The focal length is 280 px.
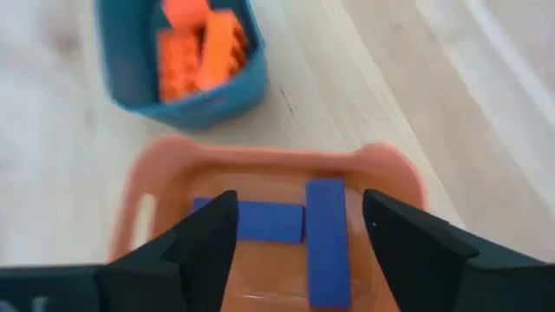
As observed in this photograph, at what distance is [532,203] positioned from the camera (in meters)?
0.167

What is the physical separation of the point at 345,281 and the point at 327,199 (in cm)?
4.6

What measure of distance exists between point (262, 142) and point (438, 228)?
0.144 metres

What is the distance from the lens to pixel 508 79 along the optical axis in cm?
18.8

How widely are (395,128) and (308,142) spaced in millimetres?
61

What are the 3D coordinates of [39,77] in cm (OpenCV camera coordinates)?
(-21.7, -6.9, 25.3)

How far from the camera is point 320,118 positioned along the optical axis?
201 mm

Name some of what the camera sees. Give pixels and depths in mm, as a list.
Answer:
- orange tray [381,169]: 156 mm
- blue tray [217,99]: 164 mm

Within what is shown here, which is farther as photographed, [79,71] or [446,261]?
[79,71]

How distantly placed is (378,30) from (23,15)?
0.340 meters

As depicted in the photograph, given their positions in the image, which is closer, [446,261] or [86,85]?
[446,261]

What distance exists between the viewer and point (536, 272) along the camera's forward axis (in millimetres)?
43

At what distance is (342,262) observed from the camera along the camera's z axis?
0.158 metres

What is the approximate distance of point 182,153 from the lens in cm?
15.6

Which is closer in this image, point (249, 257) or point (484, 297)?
point (484, 297)

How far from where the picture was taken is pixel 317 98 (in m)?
0.206

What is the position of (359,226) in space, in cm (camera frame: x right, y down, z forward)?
(5.3, 4.7, 17.7)

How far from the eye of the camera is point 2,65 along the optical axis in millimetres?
264
